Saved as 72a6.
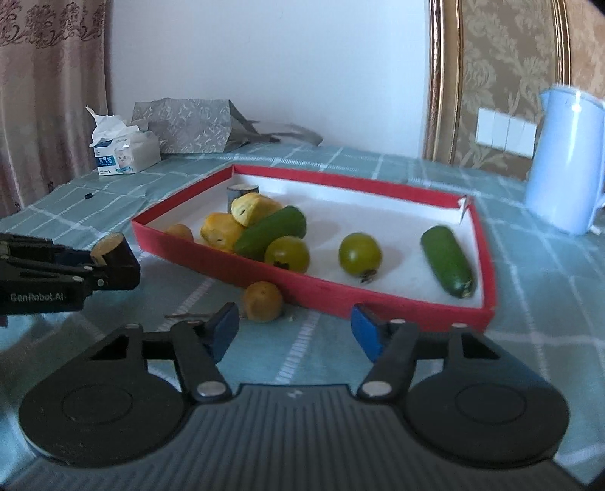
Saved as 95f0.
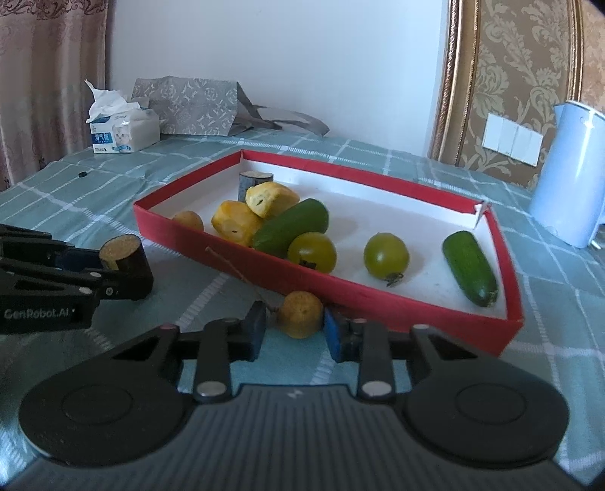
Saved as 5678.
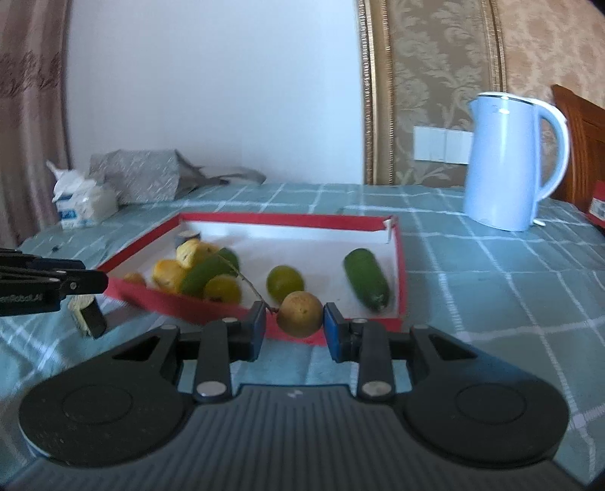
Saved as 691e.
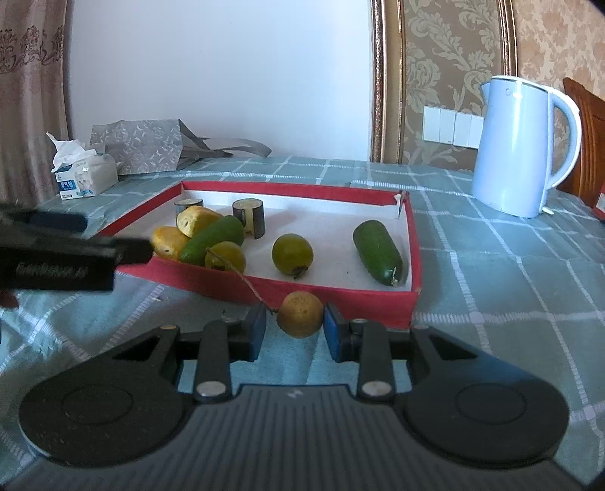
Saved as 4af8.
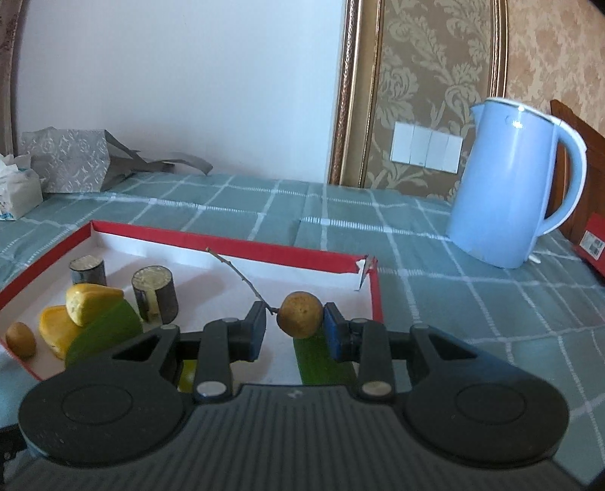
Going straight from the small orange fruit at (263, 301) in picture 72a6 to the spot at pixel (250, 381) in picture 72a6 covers 5.1cm.
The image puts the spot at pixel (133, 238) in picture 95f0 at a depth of 17.4cm.
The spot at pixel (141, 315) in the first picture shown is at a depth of 18.4cm.
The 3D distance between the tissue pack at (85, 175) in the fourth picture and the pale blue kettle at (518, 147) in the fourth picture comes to 80.2cm.
